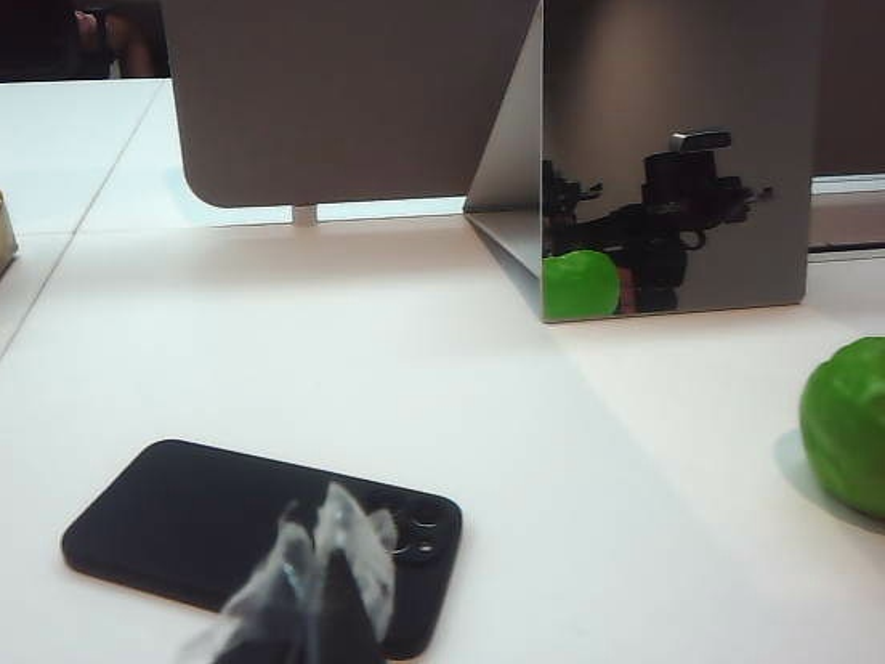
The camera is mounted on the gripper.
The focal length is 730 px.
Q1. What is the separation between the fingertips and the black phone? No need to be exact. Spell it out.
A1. twenty-five centimetres

